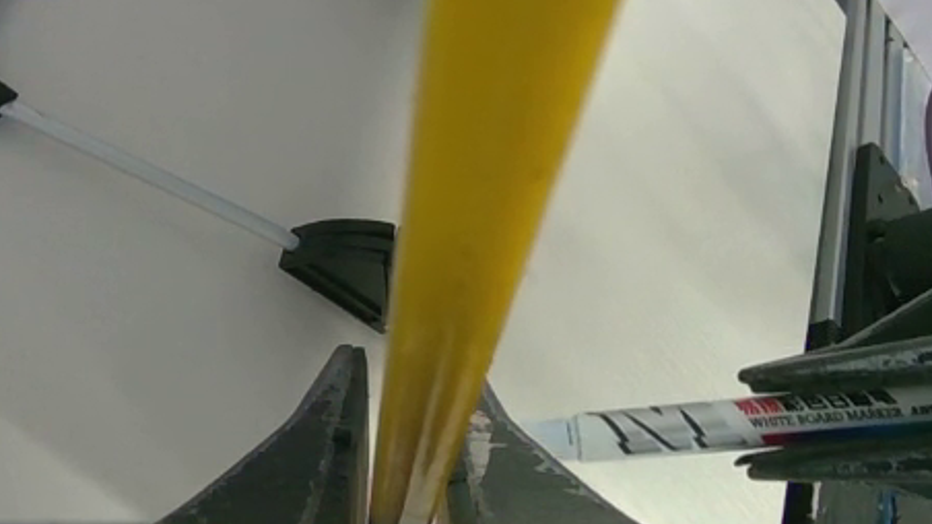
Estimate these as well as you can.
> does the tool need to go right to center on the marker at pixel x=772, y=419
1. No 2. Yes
2
